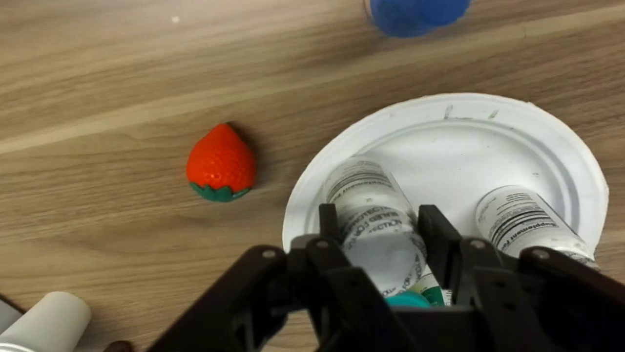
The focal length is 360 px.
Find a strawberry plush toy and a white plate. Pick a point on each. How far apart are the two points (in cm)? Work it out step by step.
Strawberry plush toy: pixel (222, 161), depth ≈ 21.2 cm
White plate: pixel (468, 104), depth ≈ 20.5 cm
Gap in the image plane ≈ 14.6 cm
Depth gap = 21.2 − 20.5 = 0.7 cm
Straight-line distance = √(gap in the image plane² + depth gap²) = √(14.6² + 0.7²) = 14.6 cm
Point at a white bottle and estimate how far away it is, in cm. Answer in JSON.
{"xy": [364, 184], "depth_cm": 18.4}
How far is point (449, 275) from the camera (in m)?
0.136
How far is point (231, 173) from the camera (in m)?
0.214
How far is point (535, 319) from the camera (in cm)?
8.4
